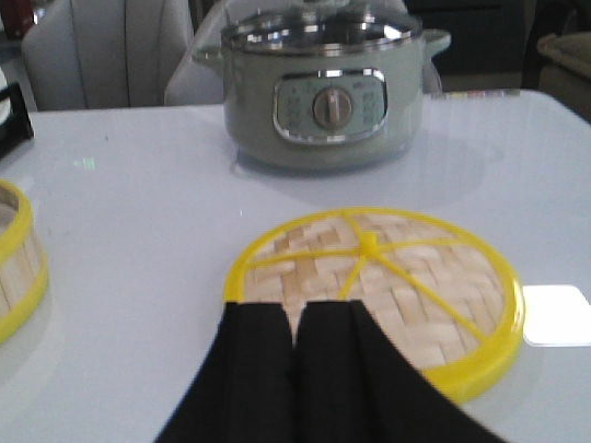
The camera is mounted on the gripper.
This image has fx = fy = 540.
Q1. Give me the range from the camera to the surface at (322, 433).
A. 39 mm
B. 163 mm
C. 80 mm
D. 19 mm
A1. C

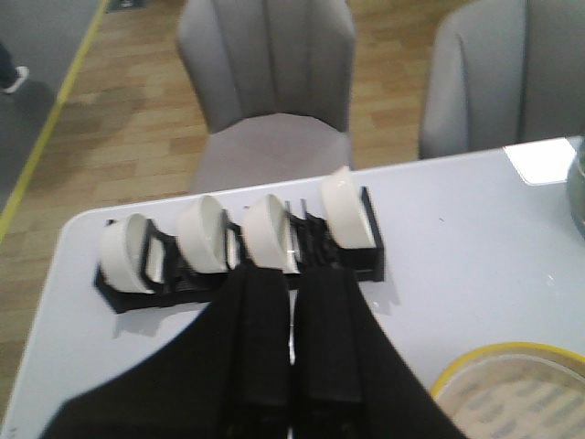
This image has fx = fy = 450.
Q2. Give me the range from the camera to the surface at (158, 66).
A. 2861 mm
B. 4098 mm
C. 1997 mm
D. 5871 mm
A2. A

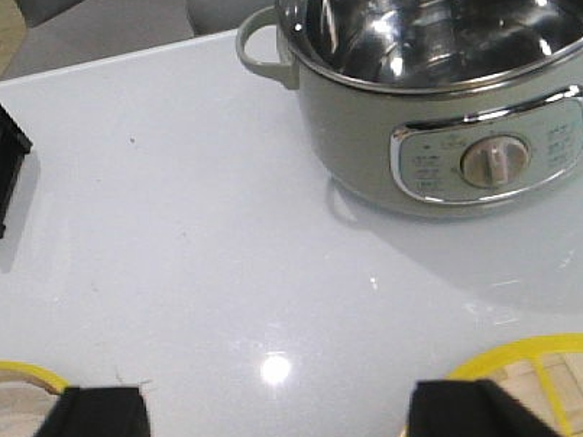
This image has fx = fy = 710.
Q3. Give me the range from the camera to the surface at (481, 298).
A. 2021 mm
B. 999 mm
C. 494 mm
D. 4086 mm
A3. C

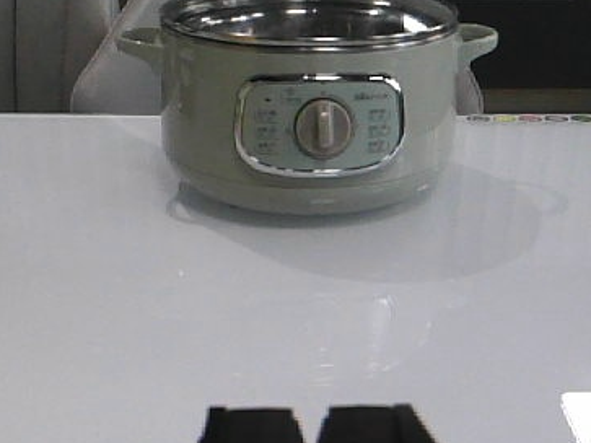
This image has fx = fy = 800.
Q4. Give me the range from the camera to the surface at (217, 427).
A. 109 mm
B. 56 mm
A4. A

